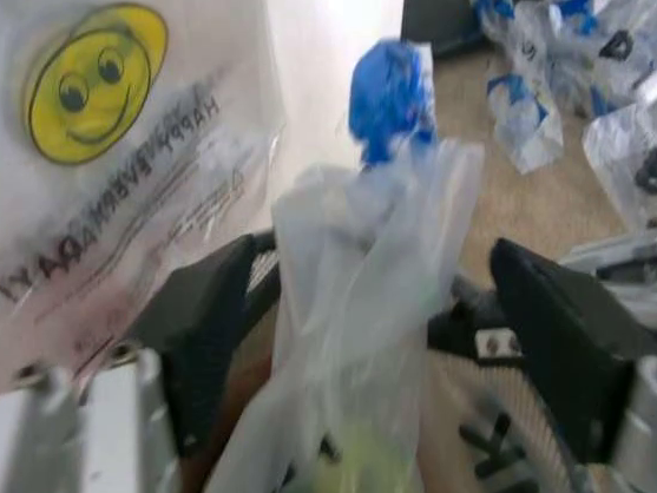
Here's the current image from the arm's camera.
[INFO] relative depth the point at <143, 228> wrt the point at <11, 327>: 3 inches
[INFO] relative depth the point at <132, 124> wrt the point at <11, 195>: 3 inches
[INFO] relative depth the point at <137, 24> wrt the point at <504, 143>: -20 inches
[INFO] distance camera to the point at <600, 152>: 28 inches
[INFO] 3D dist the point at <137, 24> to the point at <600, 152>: 30 inches
